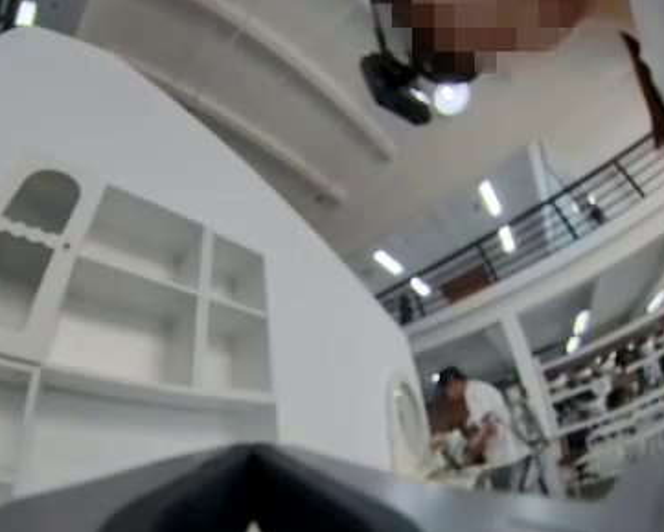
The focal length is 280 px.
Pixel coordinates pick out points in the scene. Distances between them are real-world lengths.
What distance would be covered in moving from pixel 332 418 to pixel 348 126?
5529 millimetres

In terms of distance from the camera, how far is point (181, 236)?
96.5 centimetres

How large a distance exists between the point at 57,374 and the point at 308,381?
1089mm

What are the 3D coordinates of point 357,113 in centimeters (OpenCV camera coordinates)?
(59.5, -291.8, 525.2)

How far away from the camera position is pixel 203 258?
2.897 ft

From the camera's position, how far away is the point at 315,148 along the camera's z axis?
569.9cm

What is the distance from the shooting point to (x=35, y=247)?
1.451ft

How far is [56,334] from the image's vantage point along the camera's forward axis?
0.54 meters

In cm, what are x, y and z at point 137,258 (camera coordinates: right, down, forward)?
(-74.0, -5.0, 89.6)

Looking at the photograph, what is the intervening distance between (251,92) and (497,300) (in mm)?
5301

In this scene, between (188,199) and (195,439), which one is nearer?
(195,439)

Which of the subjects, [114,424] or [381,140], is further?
[381,140]

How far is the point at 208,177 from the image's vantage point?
1532 mm

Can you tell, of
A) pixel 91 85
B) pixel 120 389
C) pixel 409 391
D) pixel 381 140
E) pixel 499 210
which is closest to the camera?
pixel 120 389

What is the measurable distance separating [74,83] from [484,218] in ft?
25.98

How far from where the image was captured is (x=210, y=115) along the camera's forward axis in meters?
4.44

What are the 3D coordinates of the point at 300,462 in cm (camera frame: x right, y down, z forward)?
(-0.8, 7.6, 9.2)

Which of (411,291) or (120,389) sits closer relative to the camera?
(120,389)

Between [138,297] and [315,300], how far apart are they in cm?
113.0

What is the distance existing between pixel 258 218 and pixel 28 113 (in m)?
1.39

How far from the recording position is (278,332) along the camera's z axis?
4.274 ft

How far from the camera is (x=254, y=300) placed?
107.2cm

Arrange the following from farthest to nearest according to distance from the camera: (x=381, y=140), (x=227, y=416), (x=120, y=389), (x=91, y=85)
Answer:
(x=381, y=140), (x=91, y=85), (x=227, y=416), (x=120, y=389)
